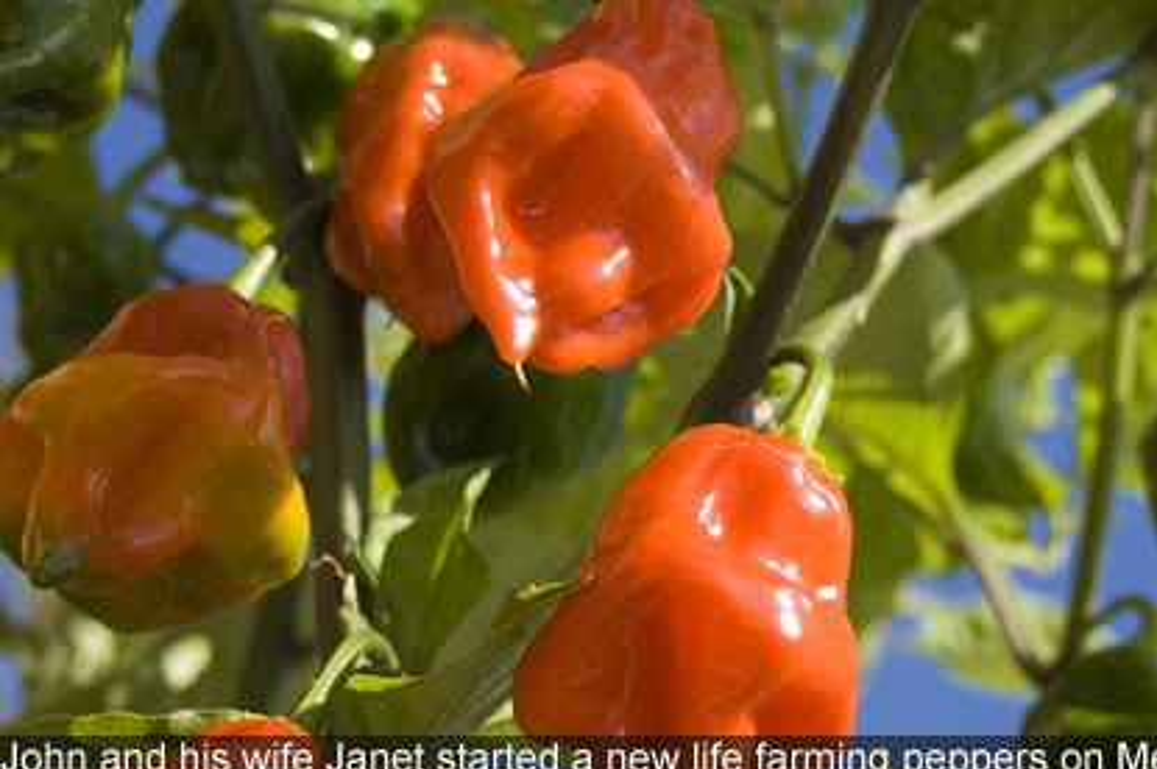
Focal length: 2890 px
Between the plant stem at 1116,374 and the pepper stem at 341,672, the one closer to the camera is the pepper stem.
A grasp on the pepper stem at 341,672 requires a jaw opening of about 0.004 m.
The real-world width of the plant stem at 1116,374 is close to 0.005 m.
